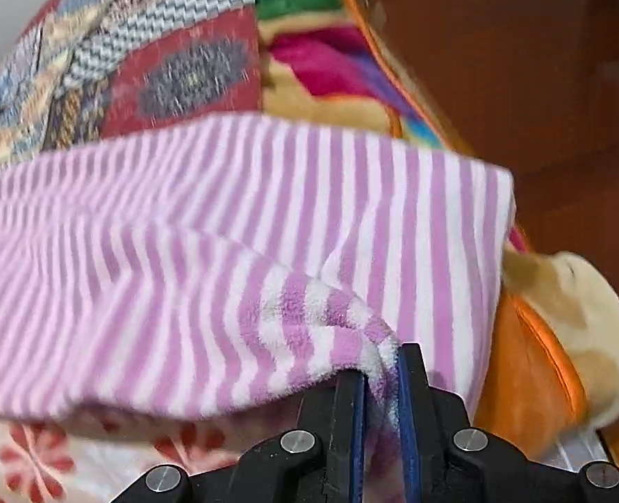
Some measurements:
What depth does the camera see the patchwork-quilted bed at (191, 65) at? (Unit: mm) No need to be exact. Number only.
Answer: 387
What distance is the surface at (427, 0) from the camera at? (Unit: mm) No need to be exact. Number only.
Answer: 1338
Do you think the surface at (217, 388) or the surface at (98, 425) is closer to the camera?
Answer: surface at (217, 388)
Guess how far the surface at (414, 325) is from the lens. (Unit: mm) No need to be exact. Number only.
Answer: 160
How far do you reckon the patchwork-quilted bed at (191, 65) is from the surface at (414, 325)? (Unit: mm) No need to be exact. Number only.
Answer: 349
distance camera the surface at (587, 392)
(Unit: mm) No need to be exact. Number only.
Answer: 170
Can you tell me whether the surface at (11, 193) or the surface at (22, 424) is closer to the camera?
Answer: surface at (22, 424)
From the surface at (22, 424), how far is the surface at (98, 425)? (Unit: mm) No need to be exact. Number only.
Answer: 46
